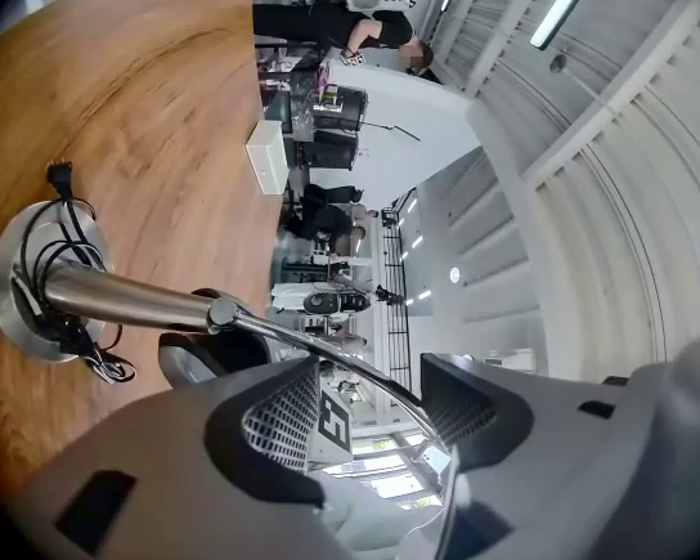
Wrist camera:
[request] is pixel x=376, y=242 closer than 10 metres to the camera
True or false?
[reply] True
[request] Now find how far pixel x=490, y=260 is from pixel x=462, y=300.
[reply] 2.25 metres
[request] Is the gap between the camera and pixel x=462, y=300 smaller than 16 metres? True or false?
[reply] True
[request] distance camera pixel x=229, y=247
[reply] 0.55 metres
